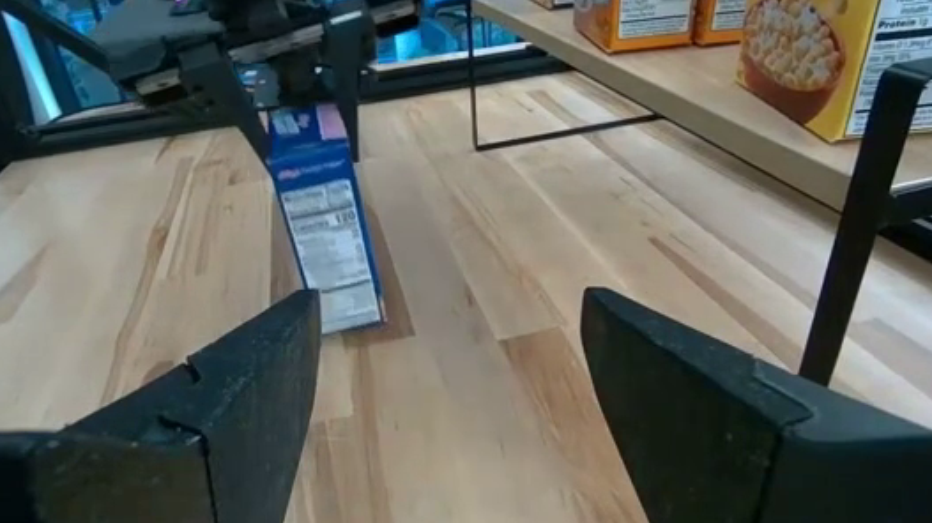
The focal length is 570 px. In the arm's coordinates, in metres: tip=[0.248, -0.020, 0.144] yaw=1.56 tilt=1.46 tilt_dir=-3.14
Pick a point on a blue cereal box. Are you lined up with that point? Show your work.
Blue cereal box: at (308, 161)
Where the gripper would land if lowered straight down: below the image
Offset right in the image: about -0.064 m
Offset up in the image: about 0.180 m
Image right, in the arm's axes = (cos(yaw), sin(yaw)) = (cos(1.56), sin(1.56)) = (0.011, 1.000)
Image up, in the arm's axes = (-sin(yaw), cos(yaw)) = (-1.000, 0.011)
Move = offset right * image right + offset up * image up = -0.064 * (0.011, 1.000) + 0.180 * (-1.000, 0.011) = (-0.181, -0.062) m
New position = tip + move = (0.248, -0.020) + (-0.181, -0.062) = (0.067, -0.082) m
Distance to move = sqrt((-0.181)^2 + (-0.062)^2) = 0.191 m
Lined up (within 0.02 m)? 0.191 >= 0.02, so no
